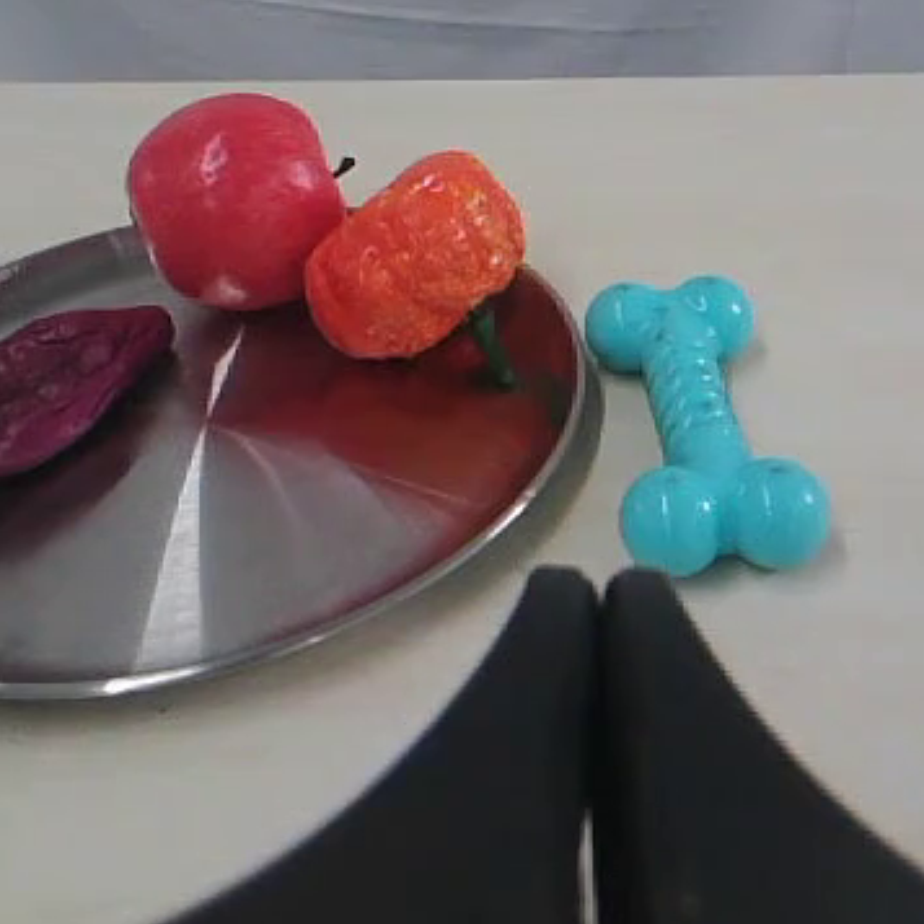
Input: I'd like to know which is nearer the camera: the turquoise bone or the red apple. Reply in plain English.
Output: The closer one is the turquoise bone.
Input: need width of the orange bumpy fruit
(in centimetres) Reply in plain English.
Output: It's about 5.4 cm across.
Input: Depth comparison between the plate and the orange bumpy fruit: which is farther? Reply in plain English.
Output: Looks like the orange bumpy fruit.
